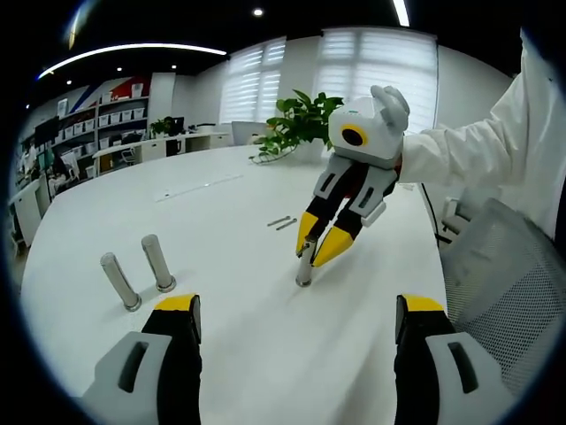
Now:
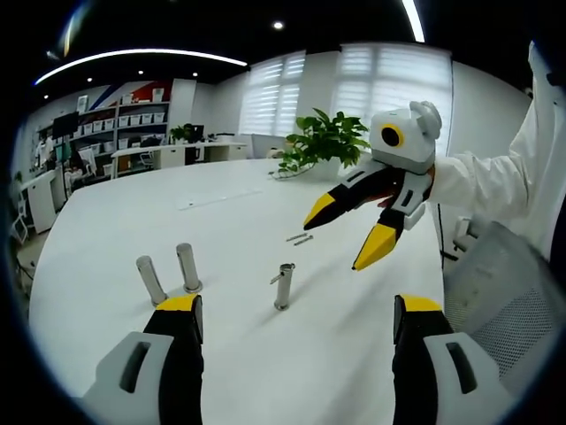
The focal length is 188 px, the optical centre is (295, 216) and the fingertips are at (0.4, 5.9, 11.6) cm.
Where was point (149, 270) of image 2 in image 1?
[115, 269]
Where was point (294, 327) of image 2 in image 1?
[283, 315]
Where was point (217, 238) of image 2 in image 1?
[194, 228]
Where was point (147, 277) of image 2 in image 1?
[113, 276]
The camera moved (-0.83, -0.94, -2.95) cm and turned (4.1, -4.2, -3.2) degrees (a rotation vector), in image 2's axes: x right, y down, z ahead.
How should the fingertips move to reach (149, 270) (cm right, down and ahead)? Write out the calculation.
In image 1: (115, 269)
Lens distortion: too large to triangulate
Depth by eye ≈ 14.9 cm
Right of the camera ≈ -15.5 cm
Down from the camera ≈ 5.8 cm
Offset = (right, down, depth) - fingertips = (-15.5, 5.8, 14.9) - (0.4, 5.9, 11.6) = (-15.9, -0.1, 3.3) cm
Between the fingers? no
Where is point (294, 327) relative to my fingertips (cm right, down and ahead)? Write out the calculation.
In image 1: (283, 315)
Lens distortion: too large to triangulate
Depth by eye ≈ 18.4 cm
Right of the camera ≈ -0.2 cm
Down from the camera ≈ 12.4 cm
Offset = (right, down, depth) - fingertips = (-0.2, 12.4, 18.4) - (0.4, 5.9, 11.6) = (-0.6, 6.5, 6.8) cm
Between the fingers? no
